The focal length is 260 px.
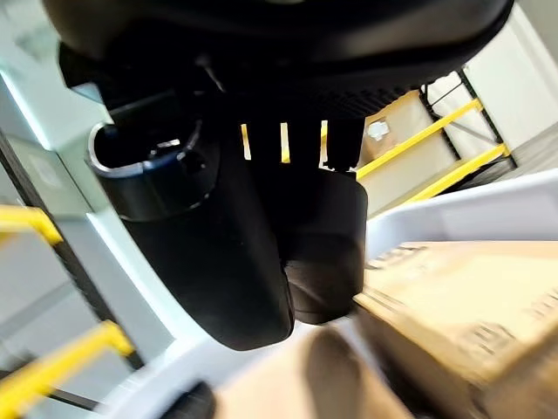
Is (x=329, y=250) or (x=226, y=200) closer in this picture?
(x=226, y=200)

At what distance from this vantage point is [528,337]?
11.5cm

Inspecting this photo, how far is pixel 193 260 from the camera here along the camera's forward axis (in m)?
0.072

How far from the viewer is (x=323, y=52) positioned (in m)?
0.051

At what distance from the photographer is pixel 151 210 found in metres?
0.062

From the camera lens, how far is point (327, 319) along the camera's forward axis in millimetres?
140

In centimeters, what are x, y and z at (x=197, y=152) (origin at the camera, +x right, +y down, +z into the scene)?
(-1.8, -1.5, 5.8)

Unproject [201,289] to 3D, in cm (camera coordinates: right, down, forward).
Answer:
(-2.3, 2.2, 7.9)

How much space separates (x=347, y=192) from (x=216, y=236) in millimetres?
63

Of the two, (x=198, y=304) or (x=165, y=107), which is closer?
(x=165, y=107)

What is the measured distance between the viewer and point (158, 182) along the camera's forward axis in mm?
58

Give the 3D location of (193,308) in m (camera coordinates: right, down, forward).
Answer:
(-0.027, 0.029, 0.085)

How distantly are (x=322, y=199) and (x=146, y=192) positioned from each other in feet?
0.218

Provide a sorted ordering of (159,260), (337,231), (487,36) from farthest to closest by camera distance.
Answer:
(337,231) > (159,260) > (487,36)

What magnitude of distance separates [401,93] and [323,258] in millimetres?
66

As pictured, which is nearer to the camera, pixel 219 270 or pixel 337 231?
pixel 219 270

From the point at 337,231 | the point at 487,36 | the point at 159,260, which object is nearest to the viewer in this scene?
the point at 487,36

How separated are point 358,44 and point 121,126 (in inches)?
2.13

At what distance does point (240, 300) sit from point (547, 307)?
0.148 meters

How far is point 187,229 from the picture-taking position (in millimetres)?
65

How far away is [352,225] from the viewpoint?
107mm

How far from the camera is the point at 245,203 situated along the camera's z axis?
7.1 cm

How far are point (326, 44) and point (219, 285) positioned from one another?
66mm
